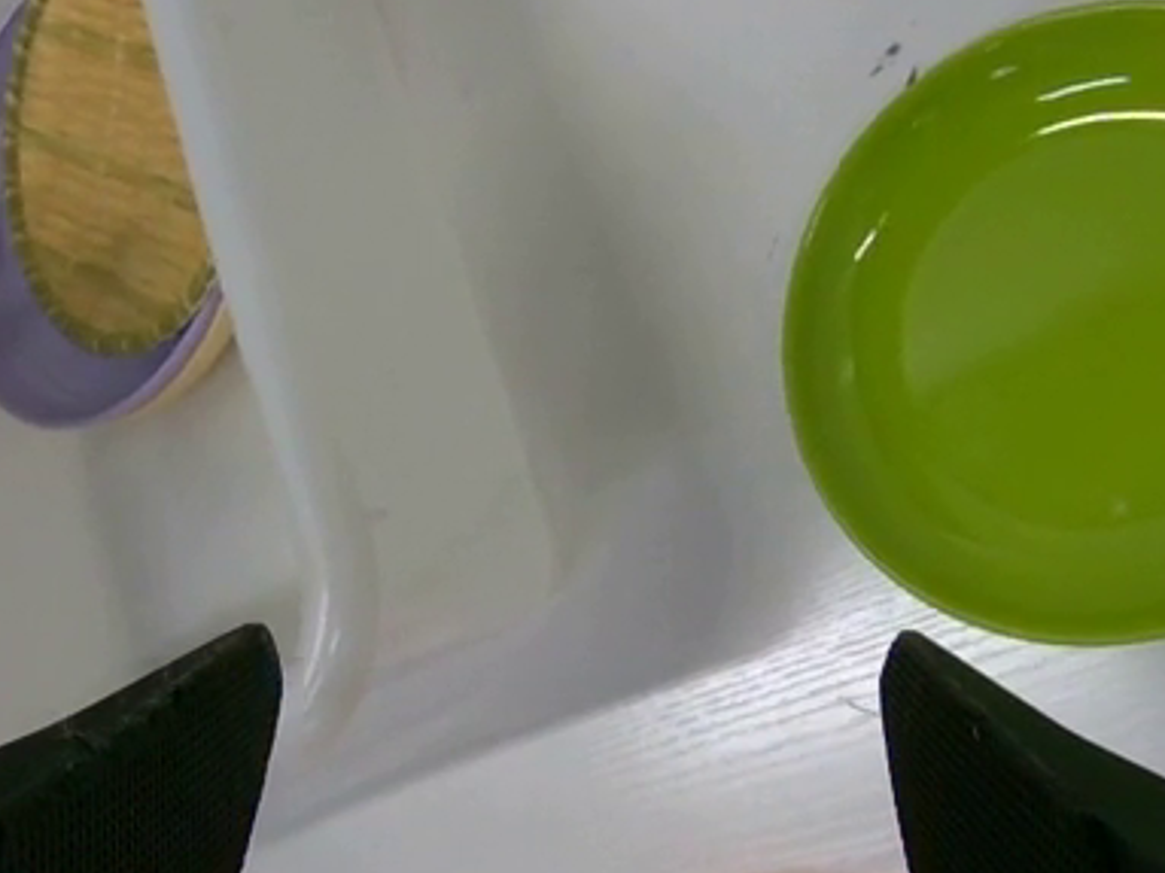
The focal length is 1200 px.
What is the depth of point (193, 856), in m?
0.120
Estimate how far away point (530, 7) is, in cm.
39.9
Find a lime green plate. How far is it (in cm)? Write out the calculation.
Position in the image: (1120, 305)
Endpoints: (1119, 4), (1119, 640)
Size in pixels = 640 - 4 = 636 px
Real size ~ 14.8 cm
Distance = focal length * real size / size in pixels = 1200 * 14.8 / 636 = 27.9 cm
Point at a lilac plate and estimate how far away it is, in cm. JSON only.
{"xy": [38, 375], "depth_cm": 51.1}
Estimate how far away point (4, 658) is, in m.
0.491
